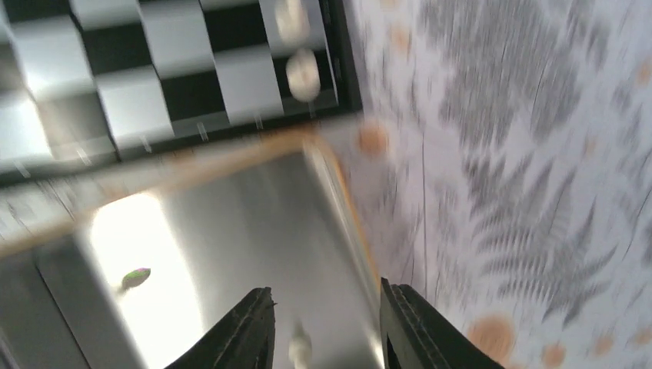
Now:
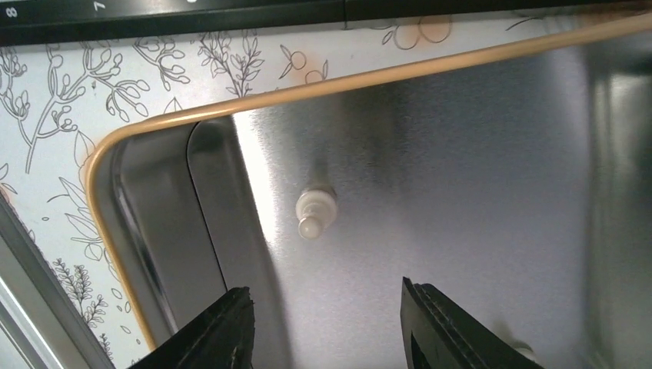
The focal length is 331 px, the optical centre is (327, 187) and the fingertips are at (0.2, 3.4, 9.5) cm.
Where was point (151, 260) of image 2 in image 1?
[4, 352]
